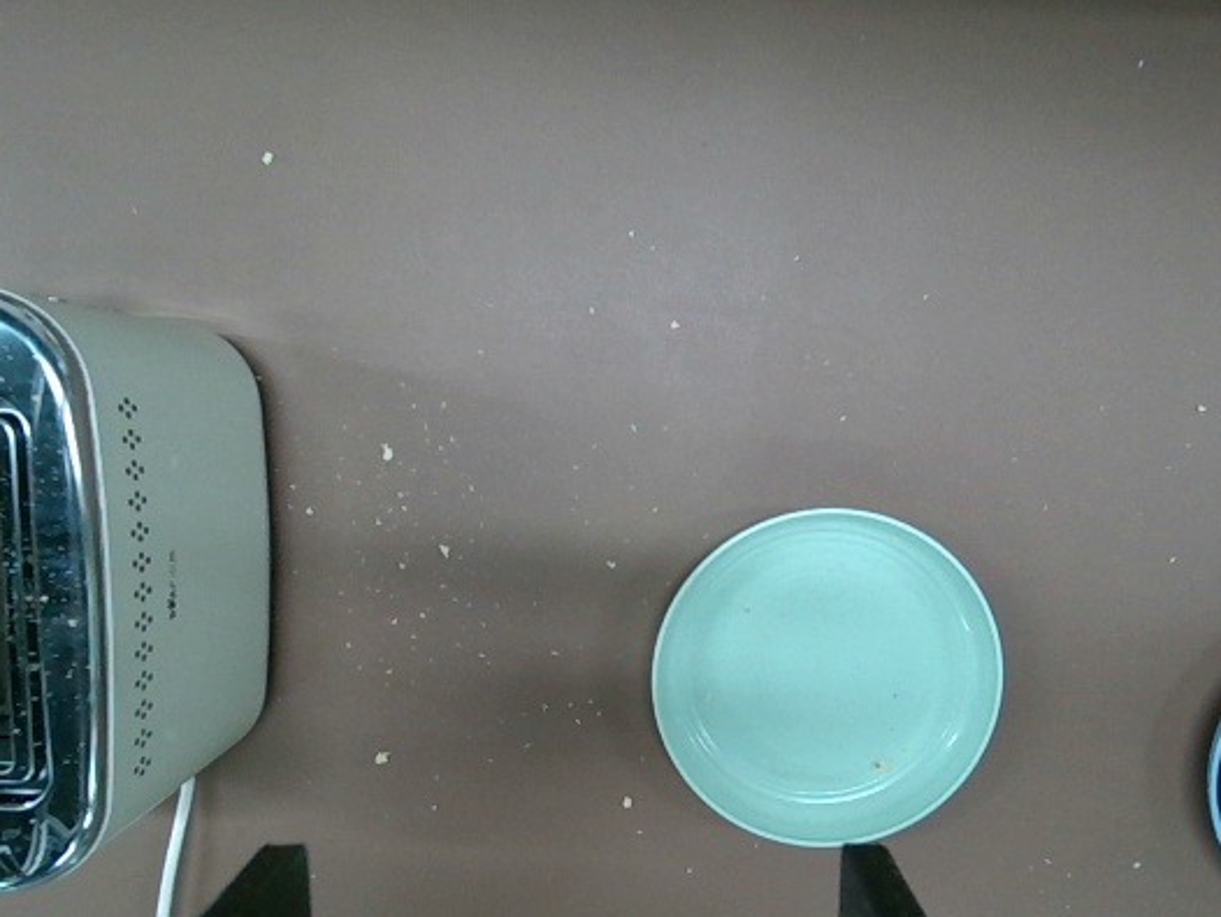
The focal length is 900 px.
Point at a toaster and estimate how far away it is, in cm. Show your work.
Location: (77, 502)
Endpoints: (76, 307), (76, 864)
Size in pixels = 864 − 307 = 557 px
Physical size ≈ 23.3 cm
Depth = focal length × physical size ÷ size in pixels = 900 × 23.3 ÷ 557 = 37.6 cm
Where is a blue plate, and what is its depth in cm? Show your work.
Location: (829, 658)
Endpoints: (653, 676), (1001, 676)
Size in pixels = 1001 − 653 = 348 px
Physical size ≈ 19.7 cm
Depth = focal length × physical size ÷ size in pixels = 900 × 19.7 ÷ 348 = 50.9 cm
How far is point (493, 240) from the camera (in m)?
0.502
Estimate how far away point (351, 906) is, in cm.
55.7
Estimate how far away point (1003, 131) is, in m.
0.487
